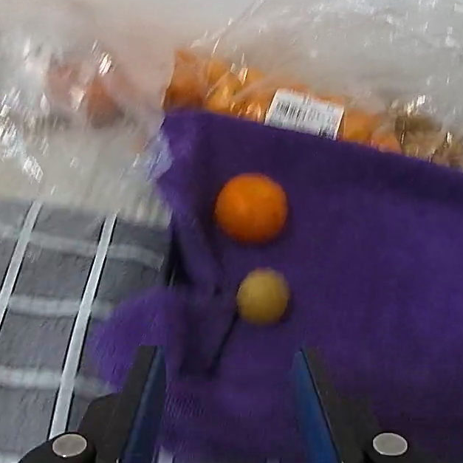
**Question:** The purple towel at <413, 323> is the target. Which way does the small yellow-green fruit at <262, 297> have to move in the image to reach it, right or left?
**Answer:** Right.

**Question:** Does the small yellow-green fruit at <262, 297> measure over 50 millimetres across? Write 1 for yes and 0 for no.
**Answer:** 0

